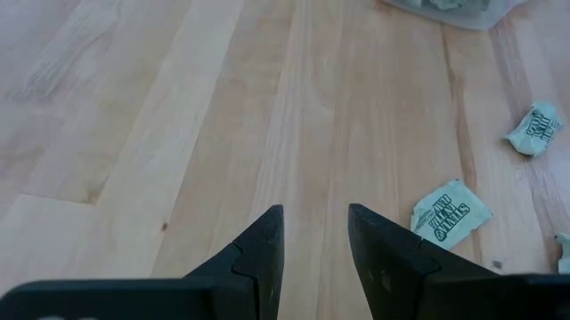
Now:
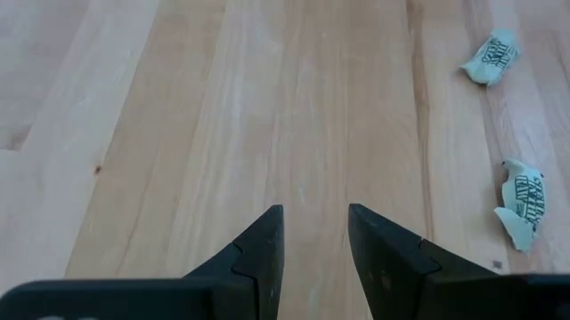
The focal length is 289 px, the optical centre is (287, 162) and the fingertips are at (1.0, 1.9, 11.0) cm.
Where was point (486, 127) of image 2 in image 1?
[534, 198]
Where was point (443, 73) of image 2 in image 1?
[487, 142]
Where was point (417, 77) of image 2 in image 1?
[462, 146]
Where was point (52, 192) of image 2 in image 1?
[123, 247]
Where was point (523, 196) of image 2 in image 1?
out of view
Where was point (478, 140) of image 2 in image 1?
[527, 210]
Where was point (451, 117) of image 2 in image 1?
[498, 187]
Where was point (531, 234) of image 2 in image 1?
out of view
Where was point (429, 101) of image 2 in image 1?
[476, 170]
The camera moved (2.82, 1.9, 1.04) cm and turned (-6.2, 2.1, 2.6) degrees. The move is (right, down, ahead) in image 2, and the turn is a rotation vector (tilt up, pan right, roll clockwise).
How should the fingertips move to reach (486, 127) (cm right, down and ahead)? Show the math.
Same point in image 1: (534, 198)
Lens distortion: small
Corrected for the turn = (534, 198) rotated by (6.2, -2.1, -2.6) degrees = (516, 155)
Parallax in x = 516 - 486 = 30 px
Pixels from centre = 516 - 287 = 229 px
Depth = (focal length * move right - pixels from centre * move ahead) / parallax = (289 * 2.82 - 229 * 1.04) / 30 = (814.98 - 238.16) / 30 = 576.82 / 30 = 19.2 cm
Right of the camera ~ 13.4 cm
Down from the camera ~ -2.4 cm
From the fingertips = (right, down, depth) - fingertips = (13.4, -2.4, 19.2) - (1.0, 1.9, 11.0) = (12.4, -4.3, 8.2) cm
Is that point where the fingertips would close? no
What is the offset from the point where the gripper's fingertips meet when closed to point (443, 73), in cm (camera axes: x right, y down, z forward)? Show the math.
Same point in image 1: (487, 142)
Lens distortion: small
Corrected for the turn = (487, 142) rotated by (6.2, -2.1, -2.6) degrees = (473, 102)
Parallax in x = 473 - 443 = 30 px
Pixels from centre = 473 - 287 = 186 px
Depth = (focal length * move right - pixels from centre * move ahead) / parallax = (289 * 2.82 - 186 * 1.04) / 30 = (814.98 - 193.44) / 30 = 621.54 / 30 = 20.7 cm
Right of the camera ~ 11.3 cm
Down from the camera ~ -6.5 cm
From the fingertips = (right, down, depth) - fingertips = (11.3, -6.5, 20.7) - (1.0, 1.9, 11.0) = (10.3, -8.4, 9.7) cm
Is that point where the fingertips would close? no
